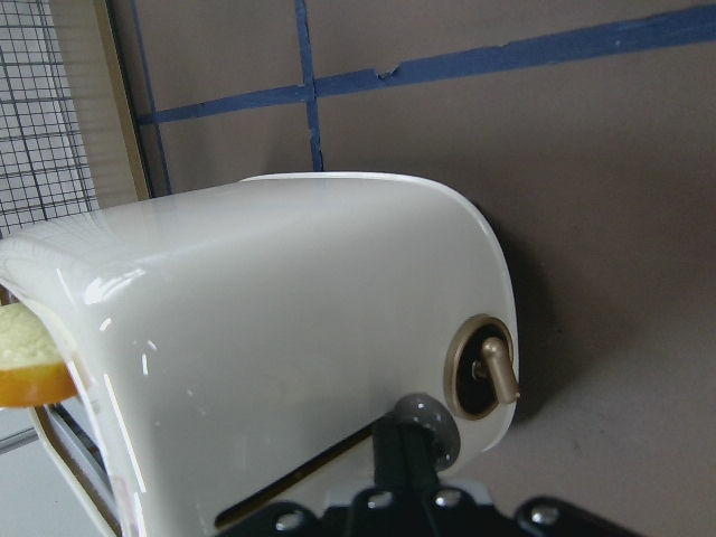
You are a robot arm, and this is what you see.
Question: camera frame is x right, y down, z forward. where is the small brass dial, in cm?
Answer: (4.7, 3.8, 18.9)

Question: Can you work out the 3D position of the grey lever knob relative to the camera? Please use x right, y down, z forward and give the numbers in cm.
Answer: (2.2, 5.0, 16.2)

